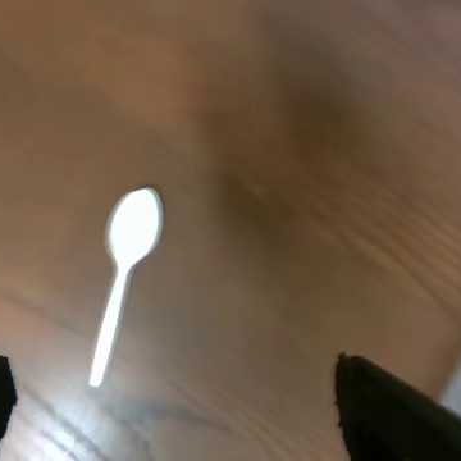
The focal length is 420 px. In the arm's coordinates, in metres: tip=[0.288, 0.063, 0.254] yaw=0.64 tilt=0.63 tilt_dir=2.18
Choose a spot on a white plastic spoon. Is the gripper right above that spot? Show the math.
White plastic spoon: pixel (133, 226)
Spot straight below the gripper: (161, 324)
Gap right in the picture ≈ -0.025 m
Gap up in the picture ≈ 0.084 m
Picture right, in the arm's axes = (cos(yaw), sin(yaw)) = (cos(0.64), sin(0.64)) = (0.802, 0.597)
Picture up, in the arm's axes = (-sin(yaw), cos(yaw)) = (-0.597, 0.802)
Move = gap right · picture right + gap up · picture up = -0.025 · (0.802, 0.597) + 0.084 · (-0.597, 0.802) = (-0.070, 0.052) m
Target = tip + move = (0.288, 0.063) + (-0.070, 0.052) = (0.218, 0.115) m
Length of the move = √((-0.070)² + 0.052²) = 0.087 m
Lined up (within 0.02 m)? 0.087 ≥ 0.02, so no
